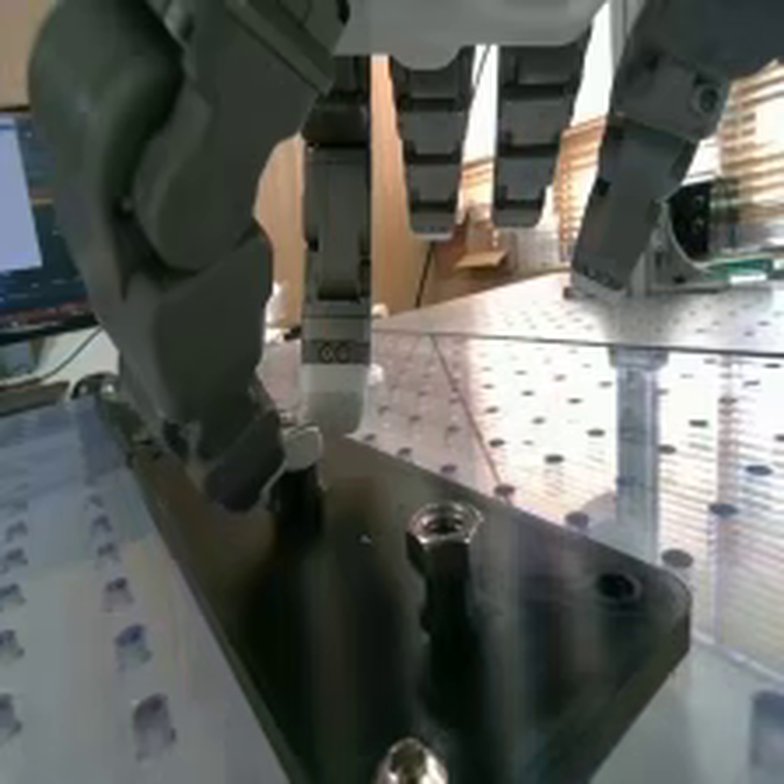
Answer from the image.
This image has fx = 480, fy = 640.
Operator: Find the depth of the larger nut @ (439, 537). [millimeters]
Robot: Roughly 83 mm.
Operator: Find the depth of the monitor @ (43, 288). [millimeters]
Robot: Roughly 891 mm.
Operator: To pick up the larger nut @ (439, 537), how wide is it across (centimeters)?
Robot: Roughly 1 cm.
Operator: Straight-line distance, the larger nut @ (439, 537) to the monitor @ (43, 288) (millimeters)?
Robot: Roughly 1062 mm.
